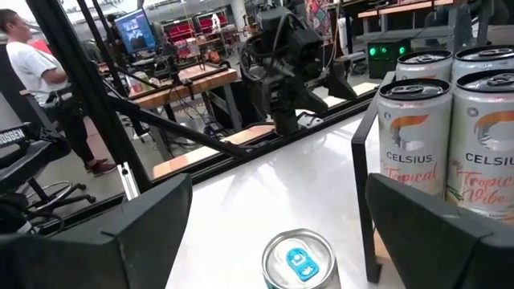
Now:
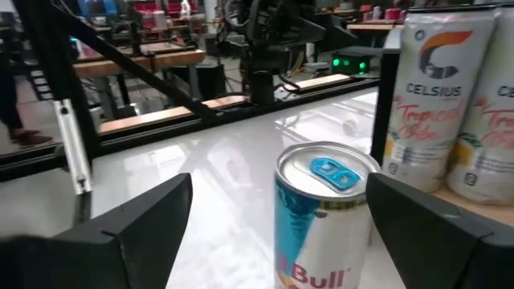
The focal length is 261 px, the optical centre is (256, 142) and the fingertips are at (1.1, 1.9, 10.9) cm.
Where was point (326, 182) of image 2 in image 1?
[295, 274]
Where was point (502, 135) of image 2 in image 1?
[477, 192]
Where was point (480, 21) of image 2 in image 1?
[433, 106]
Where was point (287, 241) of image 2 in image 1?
out of view
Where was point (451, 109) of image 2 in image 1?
[427, 172]
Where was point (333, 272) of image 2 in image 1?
out of view
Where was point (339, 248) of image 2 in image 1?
out of view
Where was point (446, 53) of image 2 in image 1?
[411, 131]
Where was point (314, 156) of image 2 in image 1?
[289, 246]
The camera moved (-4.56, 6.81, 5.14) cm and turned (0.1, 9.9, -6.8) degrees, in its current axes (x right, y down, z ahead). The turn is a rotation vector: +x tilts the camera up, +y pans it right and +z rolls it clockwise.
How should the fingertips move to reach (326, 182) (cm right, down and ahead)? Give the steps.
In image 1: (295, 274)
Lens distortion: small
Without the rotation = (295, 274) rotated by (-0.1, -9.9, 6.8) degrees = (234, 275)
Disparity in y = 275 − 182 = 93 px
Pixels from centre = 275 − 142 = 133 px
Depth = (focal length × move down − pixels from centre × move ahead) ÷ disparity = (261 × 6.81 − 133 × 5.14) ÷ 93 = (1777.41 − 683.62) ÷ 93 = 1093.79 ÷ 93 = 11.8 cm
Right of the camera = (x − centre x) × depth ÷ focal length = (326 − 256) × 11.8 ÷ 261 = 3.2 cm
Down from the camera = (y − centre y) × depth ÷ focal length = (182 − 142) × 11.8 ÷ 261 = 1.8 cm
From the fingertips = (right, down, depth) − fingertips = (3.2, 1.8, 11.8) − (1.1, 1.9, 10.9) = (2.1, -0.1, 0.9) cm
Between the fingers? maybe
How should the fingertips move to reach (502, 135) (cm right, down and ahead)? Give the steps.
In image 1: (477, 192)
Lens distortion: small
Without the rotation = (477, 192) rotated by (-0.1, -9.9, 6.8) degrees = (403, 207)
Disparity in x = 403 − 502 = -99 px
Pixels from centre = 403 − 256 = 147 px
Depth = (focal length × move right − pixels from centre × move ahead) ÷ disparity = (261 × (-4.56) − 147 × 5.14) ÷ (-99) = (-1190.16 − 755.58) ÷ (-99) = -1945.74 ÷ (-99) = 19.7 cm
Right of the camera ≈ 18.8 cm
Down from the camera ≈ -0.6 cm
From the fingertips = (right, down, depth) − fingertips = (18.8, -0.6, 19.7) − (1.1, 1.9, 10.9) = (17.7, -2.5, 8.8) cm
Between the fingers? no
